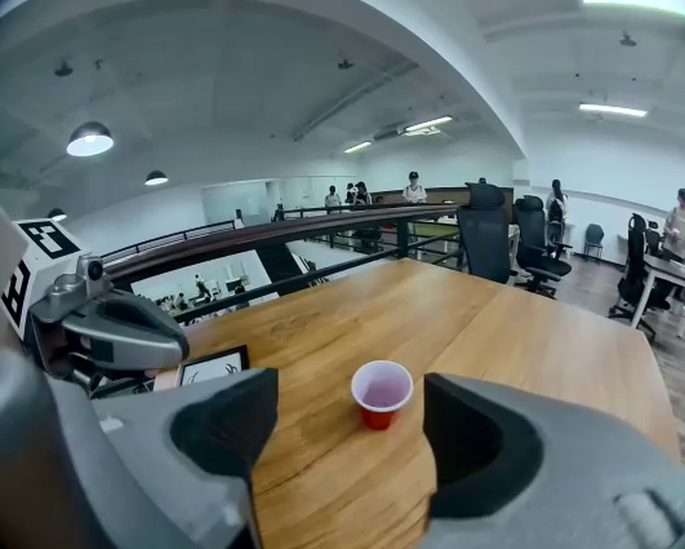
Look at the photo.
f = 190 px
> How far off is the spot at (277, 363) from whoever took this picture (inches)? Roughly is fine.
Looks like 14in.
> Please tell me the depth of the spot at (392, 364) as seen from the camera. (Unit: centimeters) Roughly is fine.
25cm from the camera.
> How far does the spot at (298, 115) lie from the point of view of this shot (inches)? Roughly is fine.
Depth: 159in.
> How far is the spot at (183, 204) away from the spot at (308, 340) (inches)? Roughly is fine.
It comes to 238in.
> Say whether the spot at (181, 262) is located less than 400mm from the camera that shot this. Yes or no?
no
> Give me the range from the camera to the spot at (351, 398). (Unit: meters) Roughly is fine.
It's 0.28m away.
